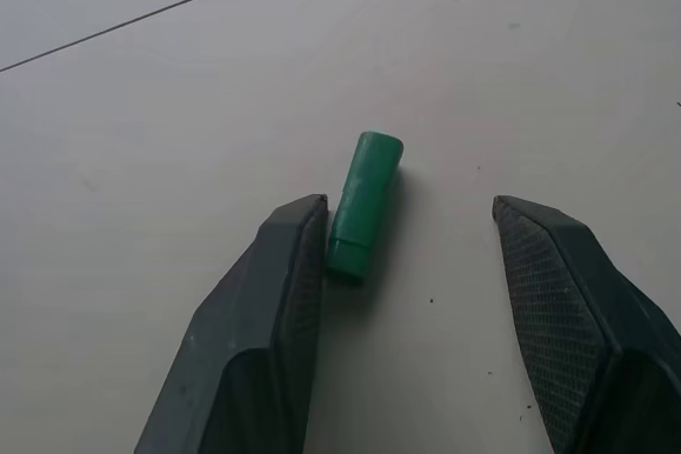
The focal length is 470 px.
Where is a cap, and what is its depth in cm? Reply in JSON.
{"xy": [364, 204], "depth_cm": 9.8}
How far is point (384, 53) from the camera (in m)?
0.13
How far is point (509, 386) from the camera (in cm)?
8.6
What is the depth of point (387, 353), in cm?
9.1
